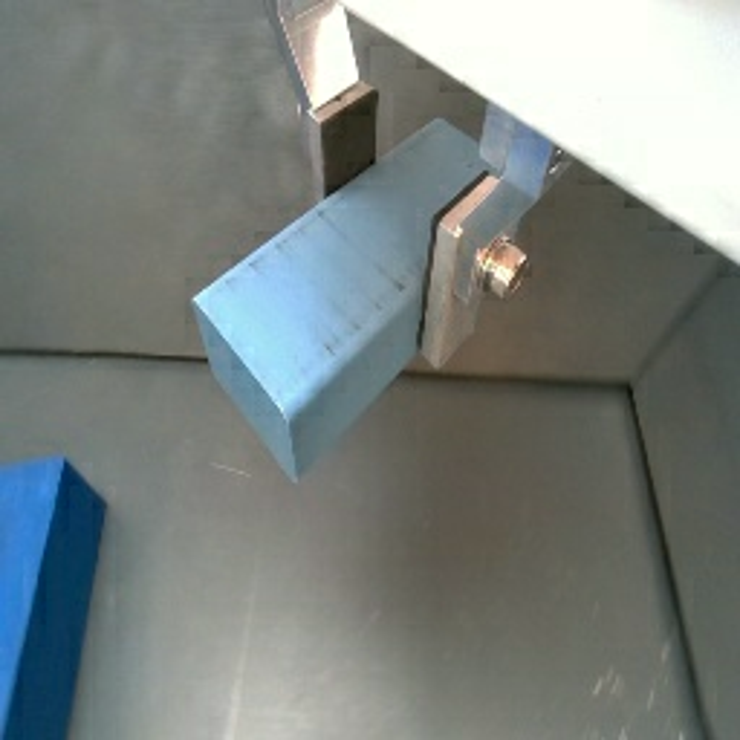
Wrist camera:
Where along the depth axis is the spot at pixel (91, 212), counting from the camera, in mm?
around 343 mm
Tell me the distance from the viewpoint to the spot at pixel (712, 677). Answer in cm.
around 23.3 cm
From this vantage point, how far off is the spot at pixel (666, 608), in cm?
around 26.2 cm
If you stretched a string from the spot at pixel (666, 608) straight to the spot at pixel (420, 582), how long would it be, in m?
around 0.143 m
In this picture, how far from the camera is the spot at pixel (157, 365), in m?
around 0.365 m
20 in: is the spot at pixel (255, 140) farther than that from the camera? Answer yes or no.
no
